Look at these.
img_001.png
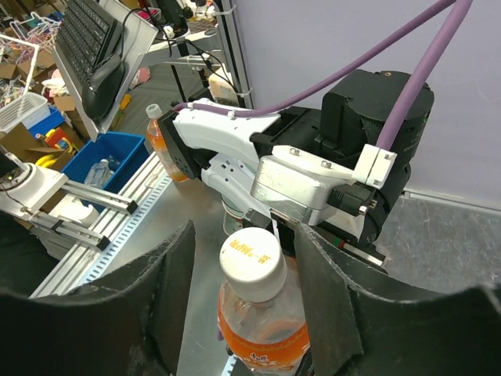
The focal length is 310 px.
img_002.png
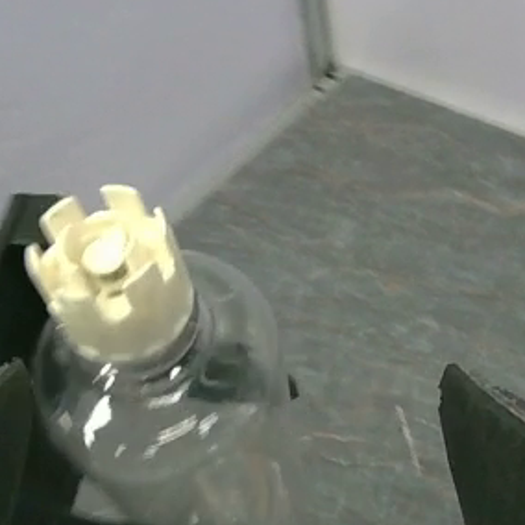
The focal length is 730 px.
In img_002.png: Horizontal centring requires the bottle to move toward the right.
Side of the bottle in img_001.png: left.
